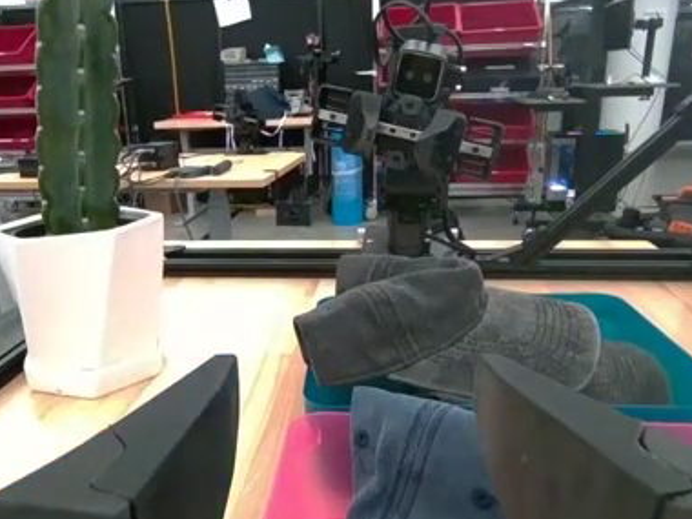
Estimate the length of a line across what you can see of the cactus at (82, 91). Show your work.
Real size ~ 6.0 cm
Edge pixels: (37, 91), (115, 91)
Size in pixels = 115 - 37 = 78 px
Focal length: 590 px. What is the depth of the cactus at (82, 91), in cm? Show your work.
Distance from the camera = focal length * real size / size in pixels = 590 * 6.0 / 78 = 45.4 cm
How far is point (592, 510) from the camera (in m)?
0.070
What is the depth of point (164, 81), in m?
4.061
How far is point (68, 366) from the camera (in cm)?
50.6
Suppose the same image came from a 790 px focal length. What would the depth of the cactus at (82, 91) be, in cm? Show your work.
Distance from the camera = focal length * real size / size in pixels = 790 * 6.0 / 78 = 60.8 cm
